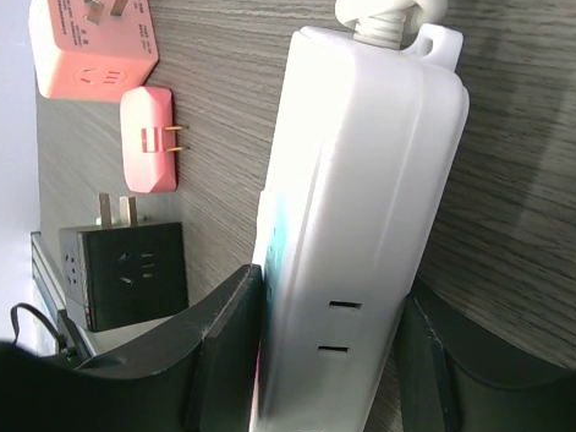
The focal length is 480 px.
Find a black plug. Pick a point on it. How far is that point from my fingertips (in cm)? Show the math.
Where the fingertips would meet: at (327, 278), depth ~ 14.9 cm
Black plug: at (124, 271), depth ~ 27.7 cm
Forward = object depth - fingertip depth = 27.7 - 14.9 = 12.8 cm
Right of the fingertips ~ -12.1 cm
Down from the fingertips ~ 1.1 cm
Straight-line distance = sqrt(forward**2 + right**2 + down**2) = sqrt(12.8**2 + (-12.1)**2 + 1.1**2) = 17.6 cm
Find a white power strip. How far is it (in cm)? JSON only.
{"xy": [372, 116], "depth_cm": 9.4}
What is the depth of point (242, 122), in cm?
23.3
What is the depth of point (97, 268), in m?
0.268
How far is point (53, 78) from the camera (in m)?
0.285
